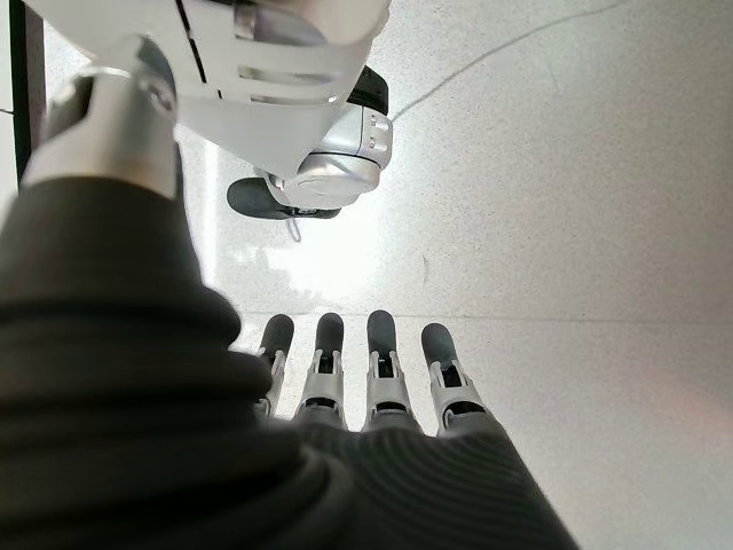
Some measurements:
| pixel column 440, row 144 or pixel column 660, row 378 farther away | pixel column 660, row 378 |
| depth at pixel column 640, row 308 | 0.697 metres |
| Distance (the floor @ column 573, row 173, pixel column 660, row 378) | 0.452 metres |
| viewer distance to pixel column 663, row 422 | 0.747 metres |
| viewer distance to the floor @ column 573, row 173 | 0.646 metres |
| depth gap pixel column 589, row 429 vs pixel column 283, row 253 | 0.113 metres |
